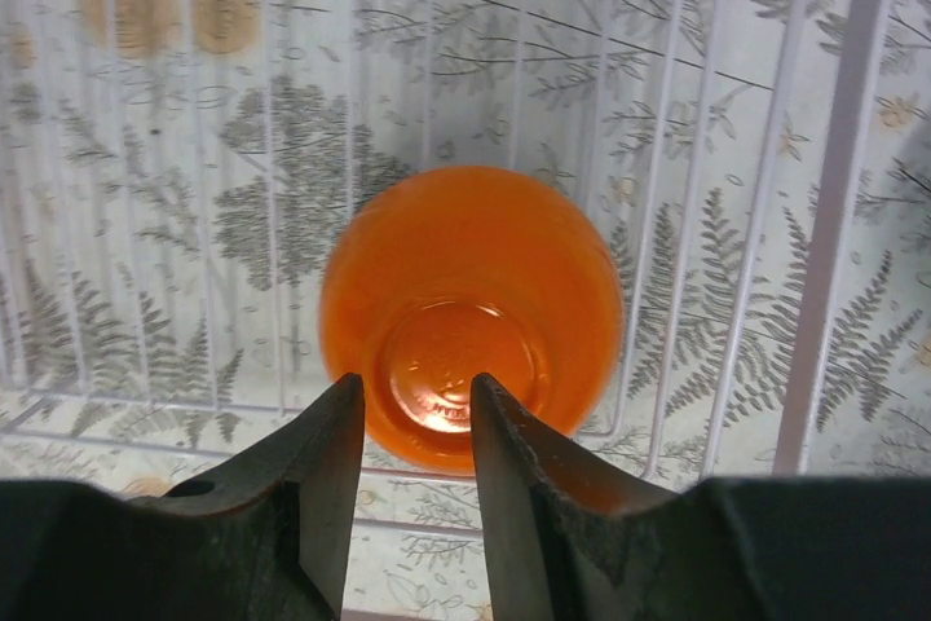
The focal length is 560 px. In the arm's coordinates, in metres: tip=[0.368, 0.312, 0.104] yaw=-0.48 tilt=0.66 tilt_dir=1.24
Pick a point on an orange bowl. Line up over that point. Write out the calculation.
Orange bowl: at (472, 283)
Going straight down, the gripper lands at: (423, 367)
Offset right in the picture ≈ 0.014 m
Offset up in the picture ≈ 0.024 m
Picture right, in the arm's axes = (cos(yaw), sin(yaw)) = (cos(-0.48), sin(-0.48)) = (0.887, -0.462)
Picture up, in the arm's axes = (-sin(yaw), cos(yaw)) = (0.462, 0.887)
Move = offset right × picture right + offset up × picture up = 0.014 × (0.887, -0.462) + 0.024 × (0.462, 0.887) = (0.024, 0.015) m
New position = tip + move = (0.368, 0.312) + (0.024, 0.015) = (0.392, 0.327) m
Distance to move = √(0.024² + 0.015²) = 0.028 m
Lined up already (within 0.02 m)? 0.028 ≥ 0.02, so no
